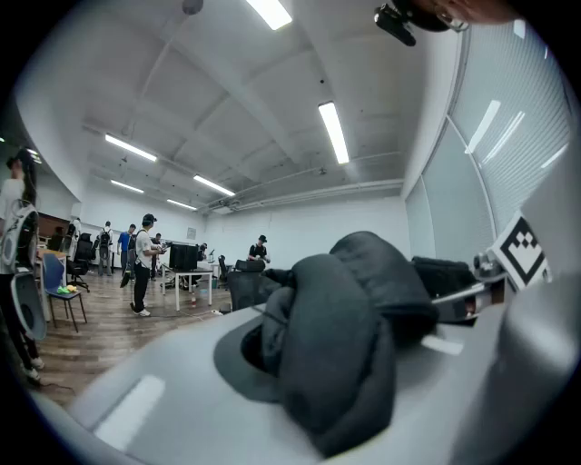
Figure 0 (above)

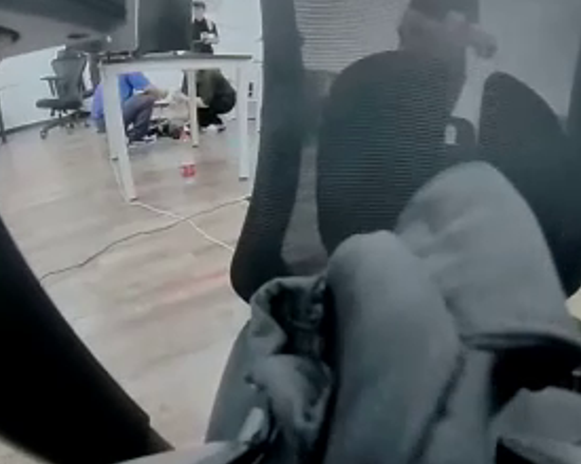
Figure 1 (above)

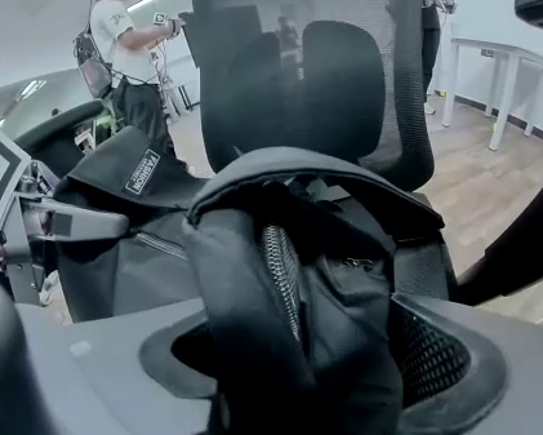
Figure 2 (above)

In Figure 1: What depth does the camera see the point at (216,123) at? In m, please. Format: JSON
{"estimate_m": 3.69}
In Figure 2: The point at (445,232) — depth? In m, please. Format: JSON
{"estimate_m": 0.59}
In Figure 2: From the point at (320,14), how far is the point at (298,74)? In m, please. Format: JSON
{"estimate_m": 0.11}
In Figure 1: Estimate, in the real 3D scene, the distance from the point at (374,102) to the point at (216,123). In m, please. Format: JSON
{"estimate_m": 3.66}
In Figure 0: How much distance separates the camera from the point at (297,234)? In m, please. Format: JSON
{"estimate_m": 4.08}
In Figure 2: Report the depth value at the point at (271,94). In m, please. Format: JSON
{"estimate_m": 0.31}
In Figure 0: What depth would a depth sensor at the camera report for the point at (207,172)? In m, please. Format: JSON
{"estimate_m": 3.96}
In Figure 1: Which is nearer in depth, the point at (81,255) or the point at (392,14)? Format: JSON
{"estimate": "point at (392,14)"}
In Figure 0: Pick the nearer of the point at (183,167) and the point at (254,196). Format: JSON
{"estimate": "point at (183,167)"}
